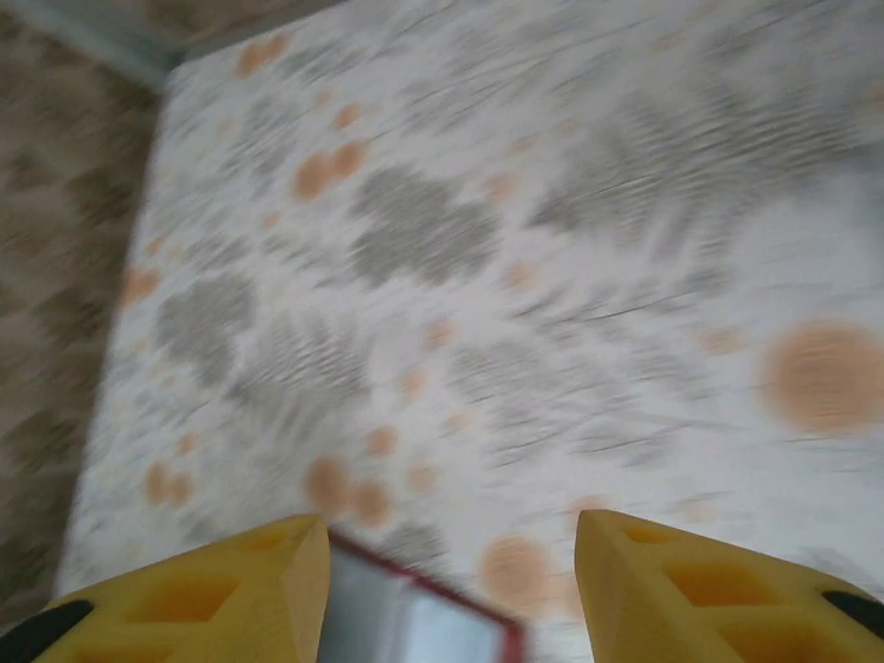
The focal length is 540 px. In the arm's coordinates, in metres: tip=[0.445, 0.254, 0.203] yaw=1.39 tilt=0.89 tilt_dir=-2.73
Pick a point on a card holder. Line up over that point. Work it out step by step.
Card holder: pixel (416, 623)
Going straight down, the gripper lands at: (684, 494)
Offset right in the image ≈ -0.154 m
Offset up in the image ≈ -0.072 m
Image right, in the arm's axes = (cos(yaw), sin(yaw)) = (cos(1.39), sin(1.39)) = (0.180, 0.984)
Image up, in the arm's axes = (-sin(yaw), cos(yaw)) = (-0.984, 0.180)
Move = offset right × image right + offset up × image up = -0.154 × (0.180, 0.984) + (-0.072) × (-0.984, 0.180) = (0.043, -0.164) m
Target = tip + move = (0.445, 0.254) + (0.043, -0.164) = (0.488, 0.090) m
Distance to move = √(0.043² + (-0.164)²) = 0.170 m
Lined up before moving (within 0.02 m)? 0.170 ≥ 0.02, so no
